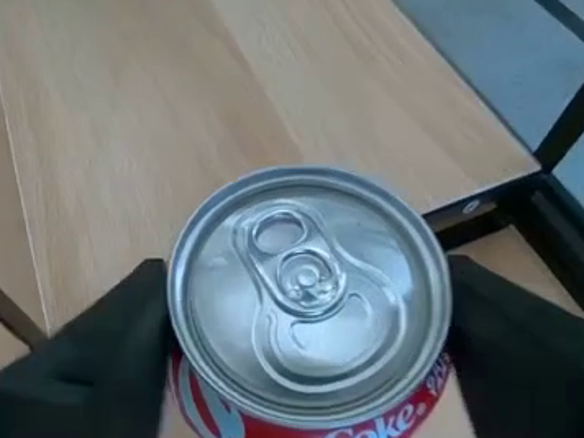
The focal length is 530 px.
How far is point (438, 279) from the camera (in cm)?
10.0
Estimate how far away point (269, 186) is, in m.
0.11
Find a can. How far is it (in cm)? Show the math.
Position in the image: (310, 286)
Endpoints: (173, 322), (448, 322)
Apparent span = 448 - 173 = 275 px
Real span ≈ 5.0 cm
Distance = focal length * real span / apparent span = 530 * 5.0 / 275 = 9.6 cm
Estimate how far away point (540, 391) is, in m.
0.07
